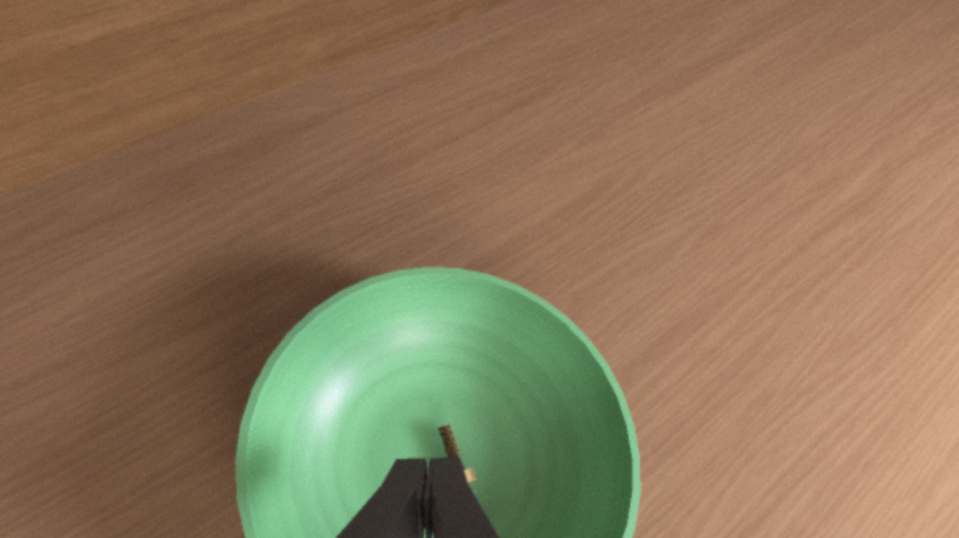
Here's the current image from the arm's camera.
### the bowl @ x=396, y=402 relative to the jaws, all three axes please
left by 1.7 centimetres; up by 0.8 centimetres; forward by 6.0 centimetres

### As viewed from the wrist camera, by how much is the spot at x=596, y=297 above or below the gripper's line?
up by 5.1 centimetres

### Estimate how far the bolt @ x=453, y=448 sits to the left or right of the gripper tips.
right by 0.8 centimetres

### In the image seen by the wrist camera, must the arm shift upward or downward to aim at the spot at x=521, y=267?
up

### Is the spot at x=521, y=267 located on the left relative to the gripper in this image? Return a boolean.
false

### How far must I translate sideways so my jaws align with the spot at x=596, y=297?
right by 8.2 centimetres

